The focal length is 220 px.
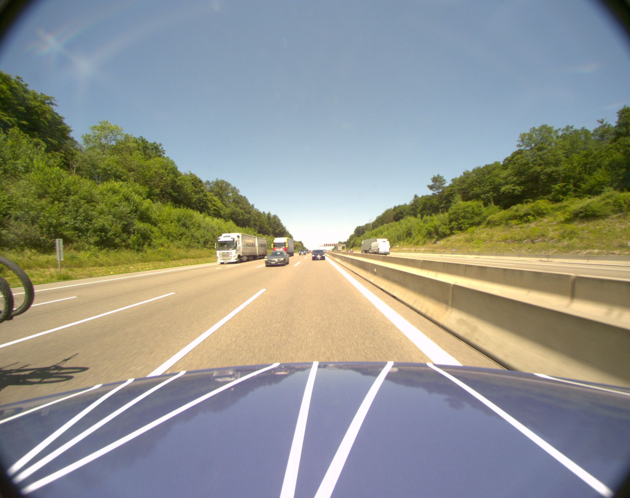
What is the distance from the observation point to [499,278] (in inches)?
230

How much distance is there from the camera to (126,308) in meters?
6.99

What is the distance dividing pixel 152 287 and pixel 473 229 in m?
58.2

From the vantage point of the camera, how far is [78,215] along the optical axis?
69.9 feet

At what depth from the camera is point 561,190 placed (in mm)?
45191

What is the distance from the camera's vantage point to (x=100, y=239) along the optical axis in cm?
2212

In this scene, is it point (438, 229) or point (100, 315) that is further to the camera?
point (438, 229)

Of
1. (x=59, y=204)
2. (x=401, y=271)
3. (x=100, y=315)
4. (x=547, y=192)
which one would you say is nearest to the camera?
(x=100, y=315)

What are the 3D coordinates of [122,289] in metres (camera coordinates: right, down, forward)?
(-9.51, 1.85, 10.84)

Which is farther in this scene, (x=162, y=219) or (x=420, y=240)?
(x=420, y=240)

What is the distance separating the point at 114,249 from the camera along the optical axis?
76.8ft

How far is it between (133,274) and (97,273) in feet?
8.63

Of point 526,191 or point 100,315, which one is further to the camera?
point 526,191

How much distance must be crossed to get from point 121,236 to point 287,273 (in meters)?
22.7

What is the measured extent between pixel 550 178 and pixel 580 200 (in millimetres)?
21519

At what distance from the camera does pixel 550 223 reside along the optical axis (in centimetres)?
3422

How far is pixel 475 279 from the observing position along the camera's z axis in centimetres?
672

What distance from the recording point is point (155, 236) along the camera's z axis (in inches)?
1228

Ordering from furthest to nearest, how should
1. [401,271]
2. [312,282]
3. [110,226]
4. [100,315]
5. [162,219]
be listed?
[162,219]
[110,226]
[401,271]
[312,282]
[100,315]

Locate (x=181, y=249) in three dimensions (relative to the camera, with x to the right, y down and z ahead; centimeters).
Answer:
(-2124, -34, 3500)

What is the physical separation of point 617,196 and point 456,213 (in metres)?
34.8

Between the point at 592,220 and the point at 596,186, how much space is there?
54.5 ft

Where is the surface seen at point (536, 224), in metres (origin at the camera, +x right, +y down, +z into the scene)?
(36.16, -4.42, 36.29)
